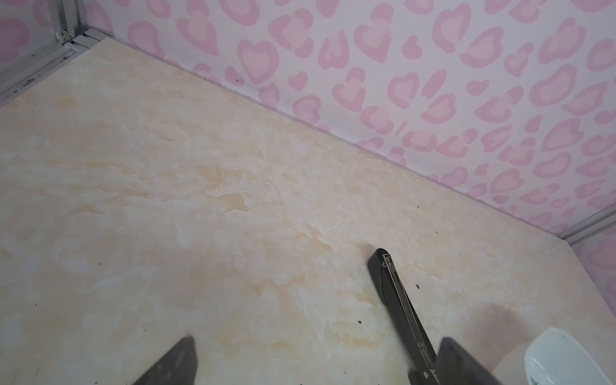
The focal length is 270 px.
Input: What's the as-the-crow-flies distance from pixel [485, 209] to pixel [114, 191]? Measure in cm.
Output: 70.5 cm
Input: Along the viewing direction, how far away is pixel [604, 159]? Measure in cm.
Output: 57.5 cm
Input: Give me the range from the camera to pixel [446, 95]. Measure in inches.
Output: 20.0 in
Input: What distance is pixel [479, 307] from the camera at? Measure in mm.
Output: 424 mm
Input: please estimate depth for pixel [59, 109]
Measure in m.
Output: 0.336 m
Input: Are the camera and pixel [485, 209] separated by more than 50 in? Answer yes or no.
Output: no
